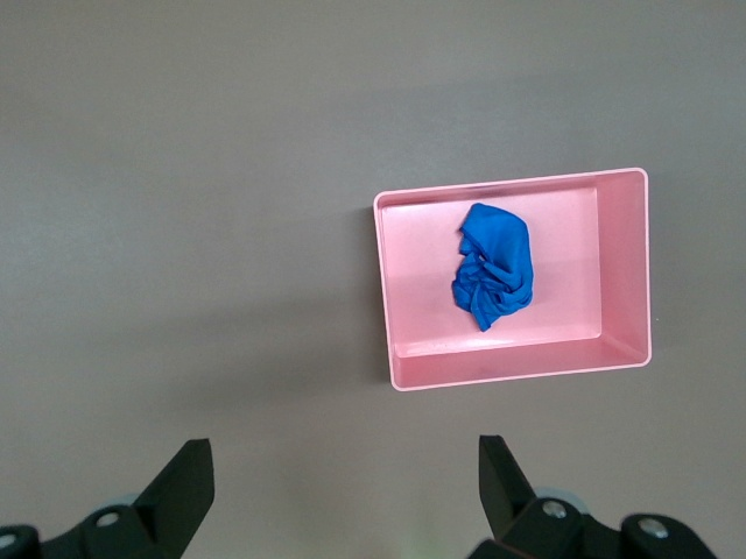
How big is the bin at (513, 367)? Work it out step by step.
Real size ≈ 33.3 cm
Opposite edges: (382, 292), (649, 267)
Apparent size = sqrt((649 - 382)^2 + (292 - 267)^2) = 268 px
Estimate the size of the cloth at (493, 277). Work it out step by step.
Real size ≈ 16.2 cm
Opposite edges: (487, 329), (502, 210)
Apparent size = sqrt((502 - 487)^2 + (329 - 210)^2) = 120 px
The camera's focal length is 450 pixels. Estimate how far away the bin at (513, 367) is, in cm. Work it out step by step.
Distance from the camera = focal length * real size / apparent size = 450 * 33.3 / 268 = 55.9 cm
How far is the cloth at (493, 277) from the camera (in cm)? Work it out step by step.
Distance from the camera = focal length * real size / apparent size = 450 * 16.2 / 120 = 60.8 cm
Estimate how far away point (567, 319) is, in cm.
64.0
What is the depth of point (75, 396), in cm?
65.4
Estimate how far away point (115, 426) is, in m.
0.660
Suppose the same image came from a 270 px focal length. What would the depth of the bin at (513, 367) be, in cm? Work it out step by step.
Distance from the camera = focal length * real size / apparent size = 270 * 33.3 / 268 = 33.5 cm
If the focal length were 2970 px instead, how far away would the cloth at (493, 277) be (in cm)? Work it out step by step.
Distance from the camera = focal length * real size / apparent size = 2970 * 16.2 / 120 = 400.9 cm
